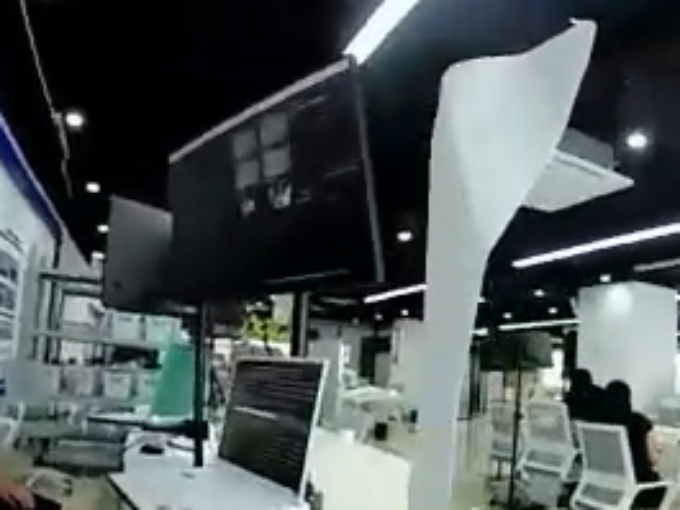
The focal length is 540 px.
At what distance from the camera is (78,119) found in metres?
3.257

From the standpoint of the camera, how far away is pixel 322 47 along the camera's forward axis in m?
2.920

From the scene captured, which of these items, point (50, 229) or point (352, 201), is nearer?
point (352, 201)

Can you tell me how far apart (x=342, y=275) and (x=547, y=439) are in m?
3.341

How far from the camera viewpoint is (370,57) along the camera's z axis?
2.536 metres

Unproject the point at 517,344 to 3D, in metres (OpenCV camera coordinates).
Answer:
(1.694, 0.847, 4.942)

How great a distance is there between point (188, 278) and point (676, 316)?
5967mm

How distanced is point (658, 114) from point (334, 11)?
2.036 m

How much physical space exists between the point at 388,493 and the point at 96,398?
3.312m

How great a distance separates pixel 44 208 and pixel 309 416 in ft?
15.210

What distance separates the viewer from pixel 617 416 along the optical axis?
105.43 inches

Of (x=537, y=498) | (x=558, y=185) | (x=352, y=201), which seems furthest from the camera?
(x=537, y=498)

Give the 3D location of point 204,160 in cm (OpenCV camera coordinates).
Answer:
(-28.7, -20.3, 110.6)

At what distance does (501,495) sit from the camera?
14.667ft

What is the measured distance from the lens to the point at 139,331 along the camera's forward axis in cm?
474.7

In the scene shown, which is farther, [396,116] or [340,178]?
[396,116]

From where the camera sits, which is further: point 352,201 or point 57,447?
point 57,447

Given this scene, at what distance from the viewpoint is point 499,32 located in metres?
2.592

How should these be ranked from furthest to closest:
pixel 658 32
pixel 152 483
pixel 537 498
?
pixel 537 498
pixel 658 32
pixel 152 483

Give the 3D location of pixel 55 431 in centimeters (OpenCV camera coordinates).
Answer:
(-238.3, 134.3, 382.6)

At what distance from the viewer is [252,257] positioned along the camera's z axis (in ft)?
3.226

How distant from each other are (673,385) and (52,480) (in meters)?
6.294

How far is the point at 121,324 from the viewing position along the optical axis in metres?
4.740
